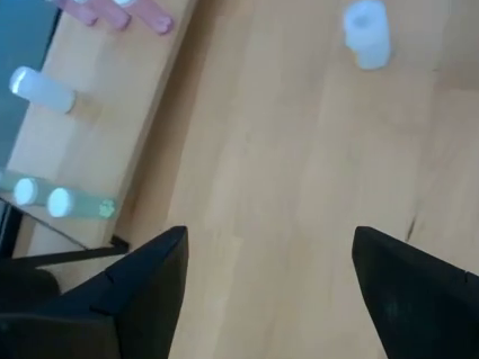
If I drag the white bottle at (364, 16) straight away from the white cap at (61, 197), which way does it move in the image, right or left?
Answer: Right.
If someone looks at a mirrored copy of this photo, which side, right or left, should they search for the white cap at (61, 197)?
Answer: Right.
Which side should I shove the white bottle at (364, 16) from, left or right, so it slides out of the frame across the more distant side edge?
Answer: Right.
